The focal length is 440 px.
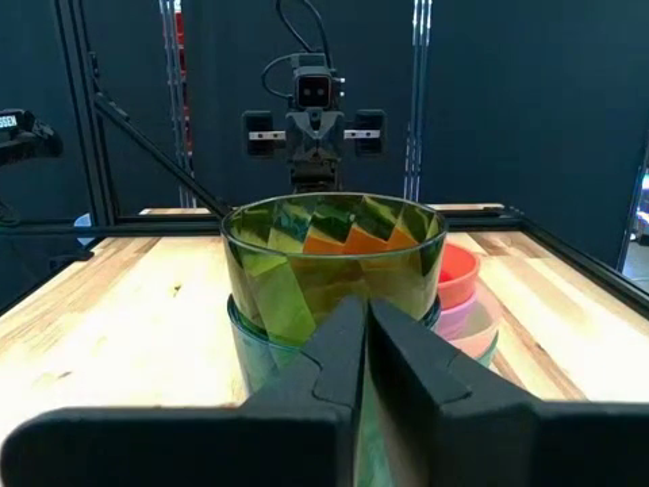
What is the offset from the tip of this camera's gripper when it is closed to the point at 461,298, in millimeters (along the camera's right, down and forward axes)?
(84, 19, 194)

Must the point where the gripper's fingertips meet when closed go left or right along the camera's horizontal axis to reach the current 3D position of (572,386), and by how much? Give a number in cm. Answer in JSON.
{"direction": "right", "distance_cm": 20.3}

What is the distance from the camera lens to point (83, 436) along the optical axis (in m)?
0.034

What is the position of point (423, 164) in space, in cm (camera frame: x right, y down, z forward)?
(37.1, -29.5, 164.3)

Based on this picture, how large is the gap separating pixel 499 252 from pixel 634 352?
27.7 cm

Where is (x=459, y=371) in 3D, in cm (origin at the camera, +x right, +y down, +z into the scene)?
(2.1, 2.0, 6.8)

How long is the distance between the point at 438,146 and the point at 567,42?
0.532m

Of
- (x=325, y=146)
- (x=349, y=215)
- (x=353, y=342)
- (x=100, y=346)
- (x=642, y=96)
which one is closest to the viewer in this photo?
(x=353, y=342)

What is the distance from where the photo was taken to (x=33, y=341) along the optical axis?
0.446m

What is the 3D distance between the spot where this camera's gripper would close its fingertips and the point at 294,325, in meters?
0.047

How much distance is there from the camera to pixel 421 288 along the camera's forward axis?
15.4cm

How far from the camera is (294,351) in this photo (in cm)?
15.2

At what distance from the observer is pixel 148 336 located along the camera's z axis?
456 mm

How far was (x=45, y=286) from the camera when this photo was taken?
0.574 meters

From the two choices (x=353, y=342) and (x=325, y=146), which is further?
(x=325, y=146)

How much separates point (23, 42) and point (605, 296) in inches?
65.91

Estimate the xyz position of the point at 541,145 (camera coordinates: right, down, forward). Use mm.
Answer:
(789, -356, 1592)

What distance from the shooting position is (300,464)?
0.114 feet

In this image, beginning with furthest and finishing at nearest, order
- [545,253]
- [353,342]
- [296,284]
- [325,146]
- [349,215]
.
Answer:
[545,253]
[325,146]
[349,215]
[296,284]
[353,342]

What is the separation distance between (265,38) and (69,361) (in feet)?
4.325

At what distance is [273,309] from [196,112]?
155.2 cm

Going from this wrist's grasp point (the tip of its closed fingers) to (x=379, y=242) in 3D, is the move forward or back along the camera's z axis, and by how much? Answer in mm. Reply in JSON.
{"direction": "forward", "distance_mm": 100}

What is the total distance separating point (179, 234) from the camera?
770 mm

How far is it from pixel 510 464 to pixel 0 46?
1.795m

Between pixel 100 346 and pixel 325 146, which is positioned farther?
pixel 325 146

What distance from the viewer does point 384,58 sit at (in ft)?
5.023

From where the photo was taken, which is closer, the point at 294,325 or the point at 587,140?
the point at 294,325
